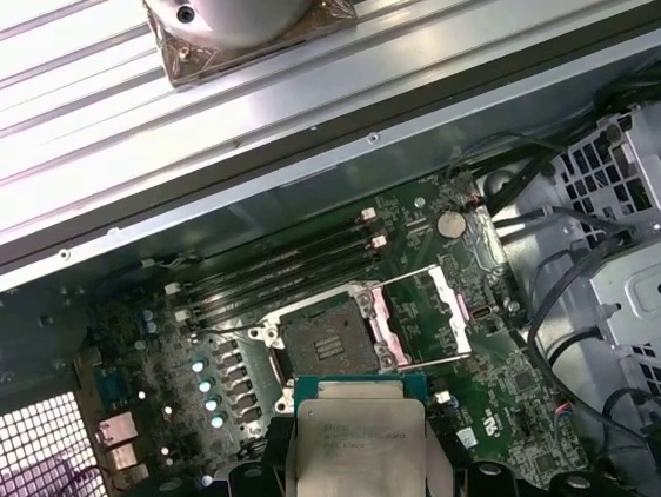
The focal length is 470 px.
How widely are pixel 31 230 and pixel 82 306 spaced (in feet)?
0.38

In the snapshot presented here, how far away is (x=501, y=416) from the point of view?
12.82 inches

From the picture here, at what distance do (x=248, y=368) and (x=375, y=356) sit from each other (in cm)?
9.1

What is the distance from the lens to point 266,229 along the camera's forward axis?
329 mm

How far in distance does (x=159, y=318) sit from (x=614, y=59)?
31.2 centimetres

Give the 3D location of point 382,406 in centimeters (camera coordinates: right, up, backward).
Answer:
(1.8, -5.3, -15.5)

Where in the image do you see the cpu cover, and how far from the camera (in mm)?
[427,312], 334 mm

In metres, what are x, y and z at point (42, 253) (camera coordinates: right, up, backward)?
(-0.120, -0.002, -0.194)

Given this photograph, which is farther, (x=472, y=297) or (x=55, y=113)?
(x=55, y=113)

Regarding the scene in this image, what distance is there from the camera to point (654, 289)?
9.89 inches

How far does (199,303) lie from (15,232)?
6.49 inches

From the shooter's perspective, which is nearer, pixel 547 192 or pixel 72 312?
pixel 72 312

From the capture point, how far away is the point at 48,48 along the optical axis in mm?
383

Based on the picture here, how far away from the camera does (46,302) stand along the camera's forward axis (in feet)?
0.85

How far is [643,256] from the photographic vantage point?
253 mm

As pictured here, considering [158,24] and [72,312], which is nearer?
[72,312]

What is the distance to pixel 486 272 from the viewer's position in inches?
13.21

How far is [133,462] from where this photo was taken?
0.992ft
